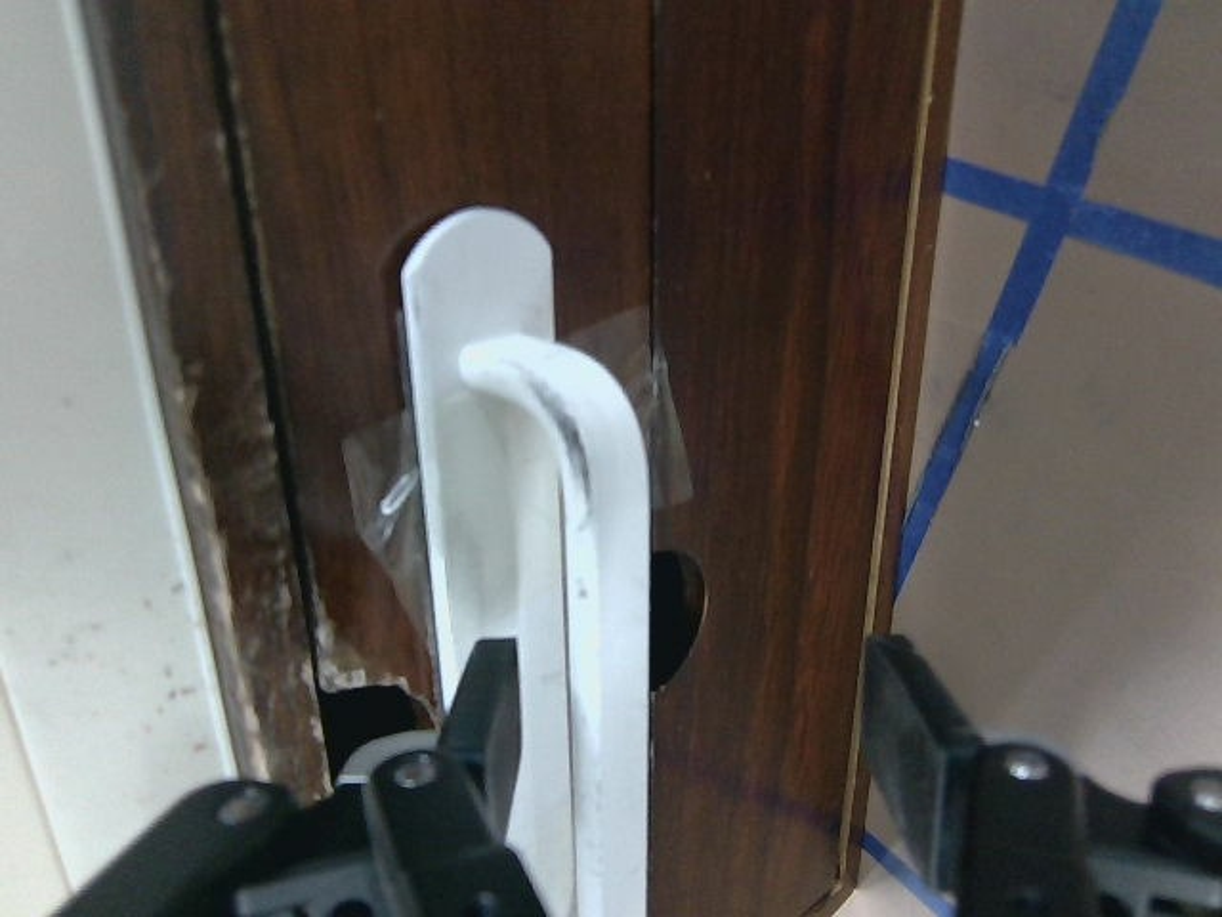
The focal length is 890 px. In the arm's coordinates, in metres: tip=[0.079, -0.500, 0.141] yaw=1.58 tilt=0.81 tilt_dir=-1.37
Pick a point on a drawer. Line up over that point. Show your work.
Drawer: at (766, 289)
Going straight down, the gripper lands at: (690, 672)
Gap right in the picture ~ -0.035 m (measured parallel to the ground, though from here the point appears right of the landing spot)
Gap up in the picture ~ 0.056 m
Picture right, in the arm's axes = (cos(yaw), sin(yaw)) = (cos(1.58), sin(1.58)) = (-0.009, 1.000)
Picture up, in the arm's axes = (-sin(yaw), cos(yaw)) = (-1.000, -0.009)
Move = gap right * picture right + gap up * picture up = -0.035 * (-0.009, 1.000) + 0.056 * (-1.000, -0.009) = (-0.056, -0.036) m
New position = tip + move = (0.079, -0.500) + (-0.056, -0.036) = (0.023, -0.536) m
Length of the move = sqrt((-0.056)**2 + (-0.036)**2) = 0.067 m
Lined up before moving (within 0.02 m)? 0.067 >= 0.02, so no
